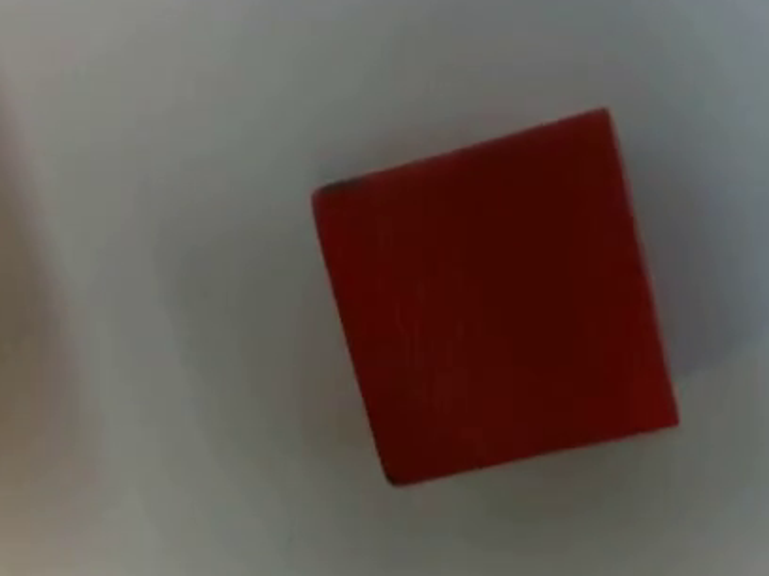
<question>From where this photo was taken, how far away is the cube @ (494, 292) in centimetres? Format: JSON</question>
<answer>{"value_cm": 18.0}</answer>
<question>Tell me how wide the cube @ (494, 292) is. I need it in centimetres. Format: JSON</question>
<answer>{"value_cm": 4.8}</answer>
